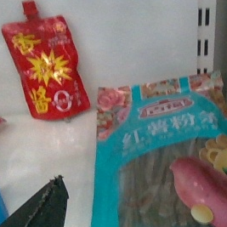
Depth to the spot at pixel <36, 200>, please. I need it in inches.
3.6 in
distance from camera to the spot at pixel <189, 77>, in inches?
21.2 in
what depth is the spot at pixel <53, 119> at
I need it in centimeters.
54.9 cm
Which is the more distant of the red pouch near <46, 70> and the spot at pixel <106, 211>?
the red pouch near <46, 70>
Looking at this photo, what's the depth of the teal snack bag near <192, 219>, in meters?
0.291 m
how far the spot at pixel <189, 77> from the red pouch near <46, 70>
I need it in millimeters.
218 mm
